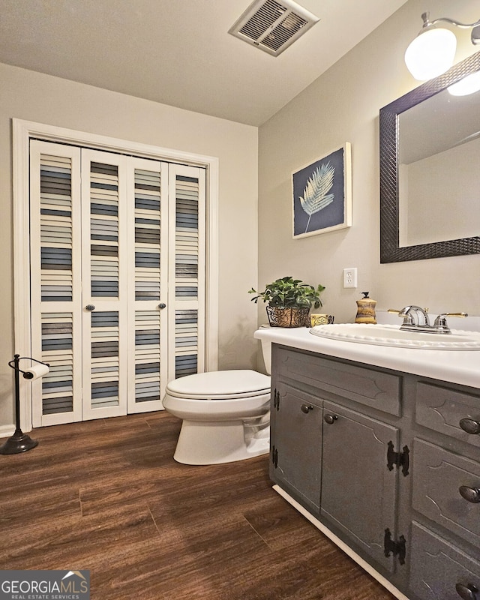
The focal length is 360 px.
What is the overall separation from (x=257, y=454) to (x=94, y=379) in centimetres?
125

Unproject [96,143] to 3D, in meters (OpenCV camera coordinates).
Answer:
(-0.96, -1.04, 2.39)

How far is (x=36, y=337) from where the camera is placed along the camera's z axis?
230cm

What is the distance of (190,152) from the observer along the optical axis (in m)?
2.69

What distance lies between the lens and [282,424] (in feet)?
4.98

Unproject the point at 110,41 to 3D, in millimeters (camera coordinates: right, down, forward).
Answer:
(-701, -1400, 1946)

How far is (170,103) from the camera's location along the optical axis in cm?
259

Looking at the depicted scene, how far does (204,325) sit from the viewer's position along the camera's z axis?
281 centimetres

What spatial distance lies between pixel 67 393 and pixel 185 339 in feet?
2.87

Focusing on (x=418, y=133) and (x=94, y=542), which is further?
(x=418, y=133)

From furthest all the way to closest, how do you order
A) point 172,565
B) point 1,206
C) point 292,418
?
point 1,206 → point 292,418 → point 172,565

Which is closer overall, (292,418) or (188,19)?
(292,418)

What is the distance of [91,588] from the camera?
3.52ft

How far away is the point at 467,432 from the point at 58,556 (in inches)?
51.6

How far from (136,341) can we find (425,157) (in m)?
2.07

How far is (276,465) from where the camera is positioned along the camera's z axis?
1.57 meters

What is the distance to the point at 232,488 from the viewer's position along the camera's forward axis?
1619 mm

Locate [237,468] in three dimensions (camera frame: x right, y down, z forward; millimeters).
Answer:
(-13, 846, 1805)

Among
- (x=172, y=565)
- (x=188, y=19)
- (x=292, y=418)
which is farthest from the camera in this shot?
(x=188, y=19)

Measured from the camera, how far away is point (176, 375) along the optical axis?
2.72 meters

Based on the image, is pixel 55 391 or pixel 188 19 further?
pixel 55 391

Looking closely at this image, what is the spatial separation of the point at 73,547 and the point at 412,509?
1.12 m

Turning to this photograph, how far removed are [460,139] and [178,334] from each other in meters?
2.07
